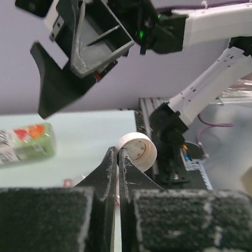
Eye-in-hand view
The distance of pixel (235,127) from the white bottle cap located at (138,149) is about 0.622 m.
Out of the white bottle cap located at (138,149) and pixel (235,127), closest to the camera is the white bottle cap located at (138,149).
Comparing pixel (134,124) and the red-and-white-label bottle located at (16,143), the more distant object is pixel (134,124).
The 3D distance between pixel (19,97) and the red-and-white-label bottle located at (16,143) comes to 0.332 m.
The depth of pixel (182,200) is 0.033 m.
The z-distance from the camera to pixel (223,49) is 0.730 m.
Looking at pixel (19,97) and pixel (244,11), the camera sits closer to pixel (244,11).
The real-world distance between pixel (134,124) and pixel (244,11) is approximately 0.430 m.
